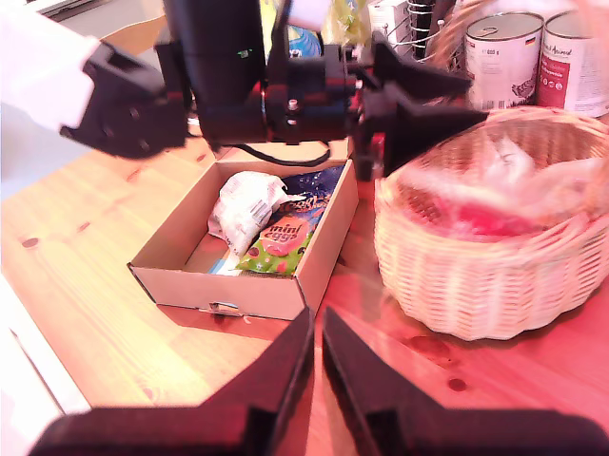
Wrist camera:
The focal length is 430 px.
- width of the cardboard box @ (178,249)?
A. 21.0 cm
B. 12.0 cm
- A. 21.0 cm
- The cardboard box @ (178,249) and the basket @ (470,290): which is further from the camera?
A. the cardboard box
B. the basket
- A. the cardboard box
